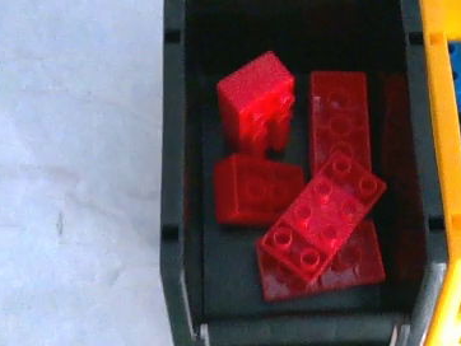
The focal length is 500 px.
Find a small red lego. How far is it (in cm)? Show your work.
Position in the image: (339, 97)
Edges: (311, 122), (368, 119)
Apparent span = √((368 − 311)² + (122 − 119)²) = 57 px
Physical span ≈ 3.2 cm
Depth = focal length × physical span / apparent span = 500 × 3.2 / 57 = 28.1 cm
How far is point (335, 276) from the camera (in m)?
0.262
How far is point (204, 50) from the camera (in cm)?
27.3
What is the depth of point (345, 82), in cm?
28.2
